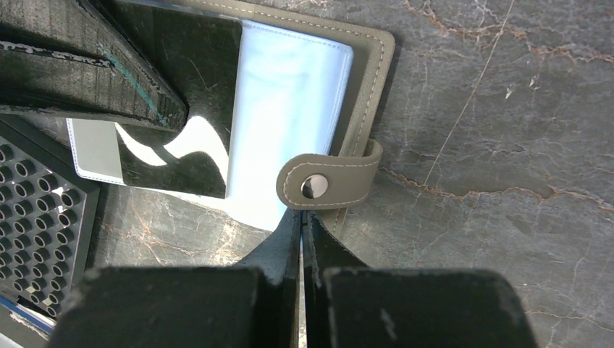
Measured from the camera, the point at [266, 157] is 14.7 centimetres away.
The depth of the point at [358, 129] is 12.9 centimetres.
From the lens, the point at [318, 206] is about 11.1 centimetres away.
